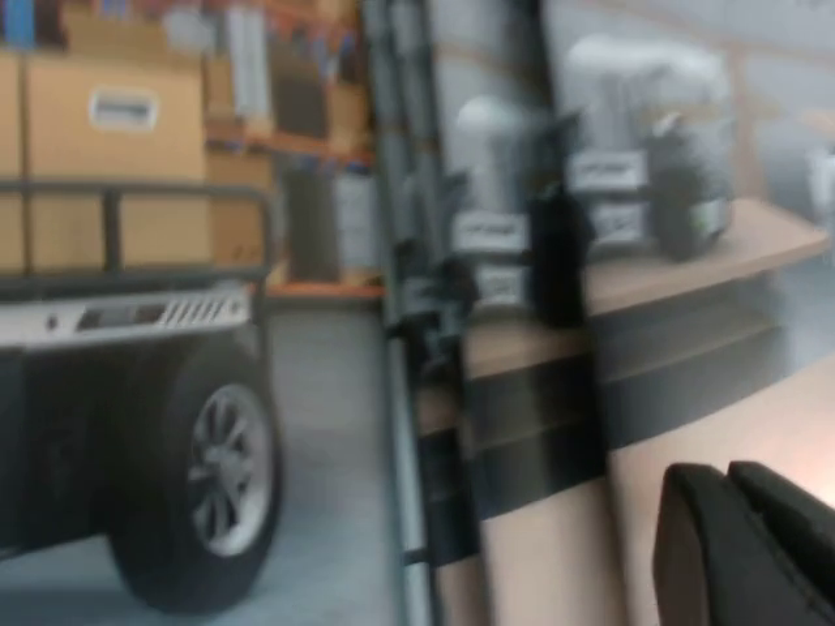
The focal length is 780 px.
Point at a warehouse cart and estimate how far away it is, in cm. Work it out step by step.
Pixel: (140, 427)
Opposite edges: (140, 184), (140, 597)
Span in pixels = 597 - 184 = 413 px
Physical span ≈ 5.4 cm
Depth = focal length * physical span / span in pixels = 780 * 5.4 / 413 = 10.2 cm
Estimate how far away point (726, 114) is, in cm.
16.6
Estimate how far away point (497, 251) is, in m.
0.139
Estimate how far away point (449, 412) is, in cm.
13.6
